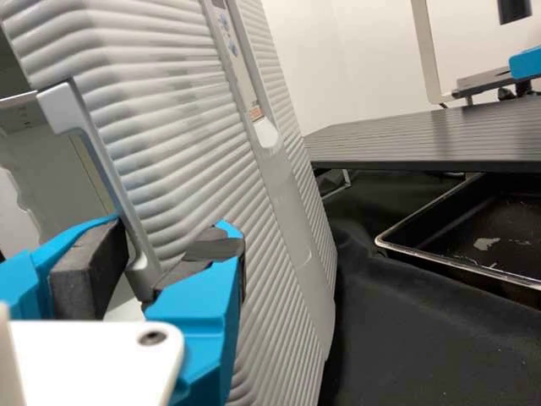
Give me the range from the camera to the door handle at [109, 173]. 13.1 cm
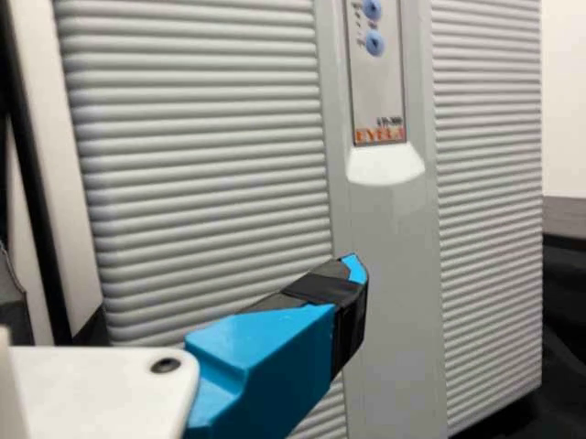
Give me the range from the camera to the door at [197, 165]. 20.2 cm
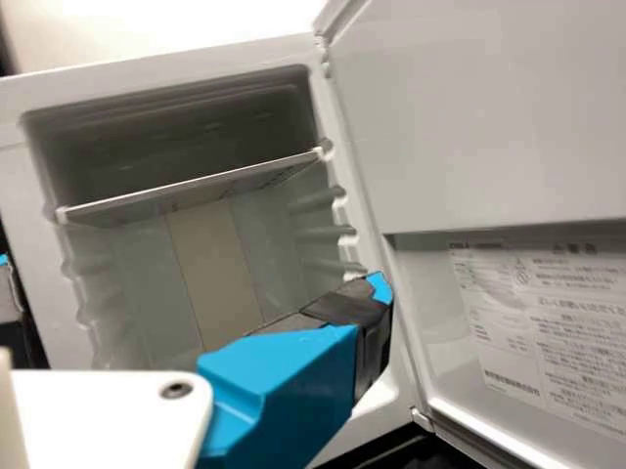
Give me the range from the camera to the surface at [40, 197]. 32.7 cm
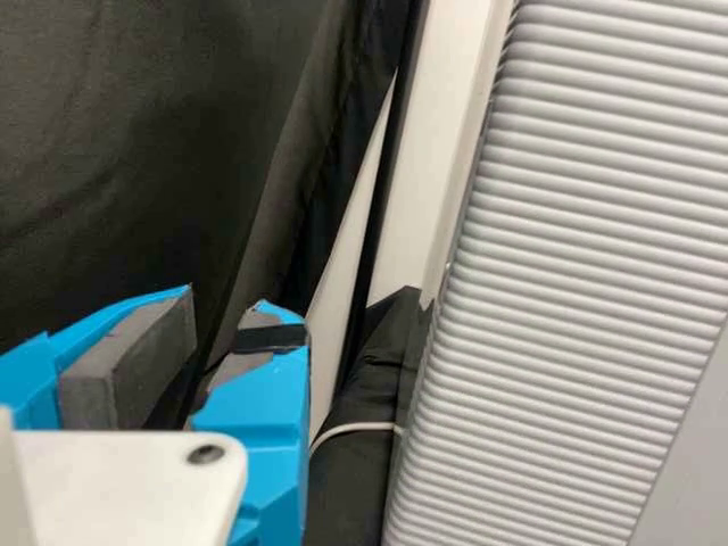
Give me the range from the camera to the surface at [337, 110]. 90.3 cm
